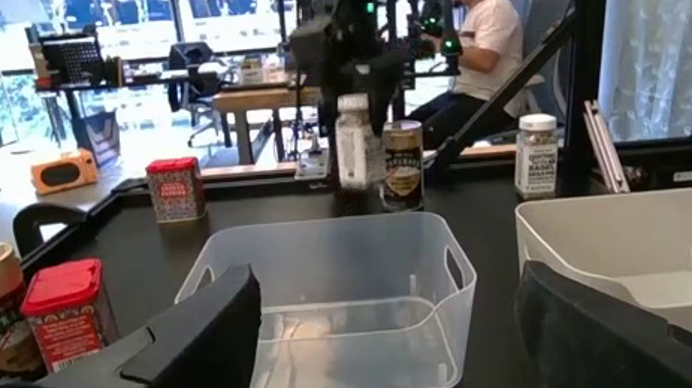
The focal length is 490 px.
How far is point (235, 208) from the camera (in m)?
0.718
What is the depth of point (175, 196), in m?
0.680
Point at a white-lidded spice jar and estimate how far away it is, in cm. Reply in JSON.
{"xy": [535, 169], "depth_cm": 66.1}
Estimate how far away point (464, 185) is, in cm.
73.1
